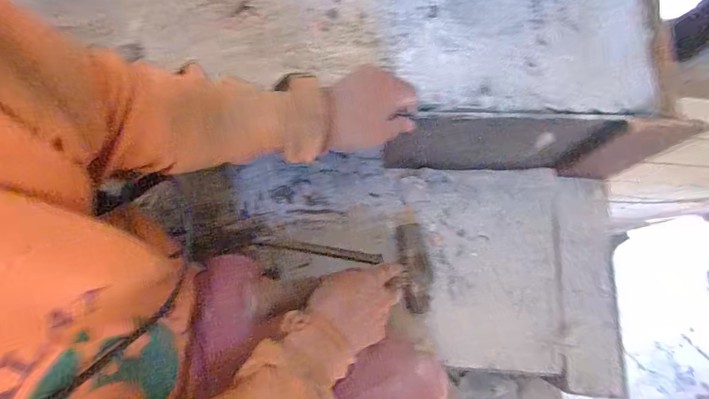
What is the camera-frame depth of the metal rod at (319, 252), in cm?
54.8
